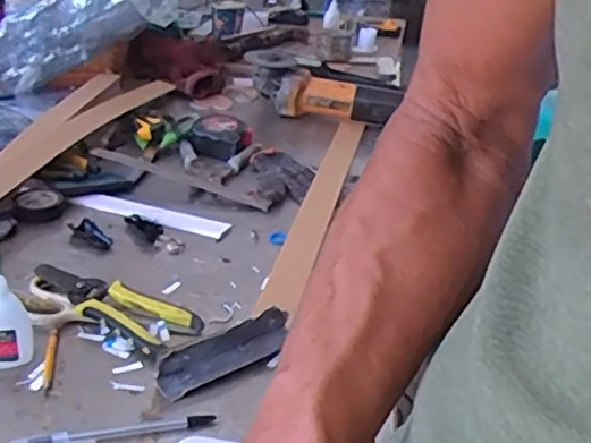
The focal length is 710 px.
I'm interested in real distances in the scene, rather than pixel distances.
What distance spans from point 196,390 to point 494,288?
13.72 inches

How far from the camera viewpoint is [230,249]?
78.7cm

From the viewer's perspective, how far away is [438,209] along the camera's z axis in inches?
13.59

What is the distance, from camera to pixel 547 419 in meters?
0.22

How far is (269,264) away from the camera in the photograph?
2.509ft

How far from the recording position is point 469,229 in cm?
35.3

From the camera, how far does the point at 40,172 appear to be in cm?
84.9

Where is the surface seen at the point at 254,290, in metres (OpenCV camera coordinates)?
(-0.041, 0.069, 0.713)

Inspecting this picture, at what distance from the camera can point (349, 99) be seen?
1.19 metres

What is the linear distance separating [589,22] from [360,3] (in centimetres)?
199.7

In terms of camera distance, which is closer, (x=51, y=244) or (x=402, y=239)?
(x=402, y=239)

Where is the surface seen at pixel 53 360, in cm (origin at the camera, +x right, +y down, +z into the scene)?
(-20.4, 11.8, 58.1)

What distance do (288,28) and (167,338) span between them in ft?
3.92

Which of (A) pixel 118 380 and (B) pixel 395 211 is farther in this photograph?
(A) pixel 118 380

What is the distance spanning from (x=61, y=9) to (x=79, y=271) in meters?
0.58

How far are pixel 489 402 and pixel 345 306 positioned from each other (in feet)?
0.31

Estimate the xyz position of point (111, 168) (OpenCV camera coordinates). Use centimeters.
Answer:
(-24.4, -7.1, 93.5)

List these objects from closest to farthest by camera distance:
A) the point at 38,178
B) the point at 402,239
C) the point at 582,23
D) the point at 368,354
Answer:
the point at 582,23 < the point at 368,354 < the point at 402,239 < the point at 38,178

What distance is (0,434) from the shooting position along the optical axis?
0.50 m

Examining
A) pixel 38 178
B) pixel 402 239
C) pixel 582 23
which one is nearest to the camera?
pixel 582 23

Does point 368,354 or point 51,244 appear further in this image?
point 51,244

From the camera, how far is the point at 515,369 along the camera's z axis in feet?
0.79

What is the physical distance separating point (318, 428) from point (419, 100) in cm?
17.3
